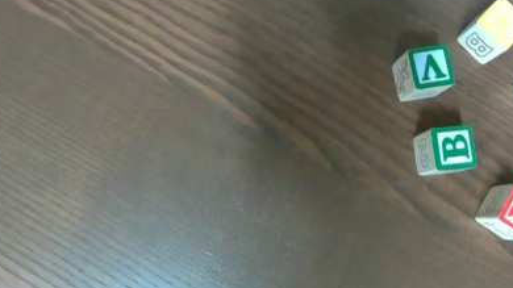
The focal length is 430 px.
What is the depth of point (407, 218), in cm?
31.8
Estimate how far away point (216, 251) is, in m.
0.31
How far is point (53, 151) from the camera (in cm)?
30.8
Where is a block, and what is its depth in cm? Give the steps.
Pixel: (497, 28)
Edges: (479, 17), (509, 46)
Span in pixels = sqrt((509 - 479)^2 + (46 - 17)^2) = 42 px
Real span ≈ 3.0 cm
Depth = focal length * real span / span in pixels = 430 * 3.0 / 42 = 30.7 cm
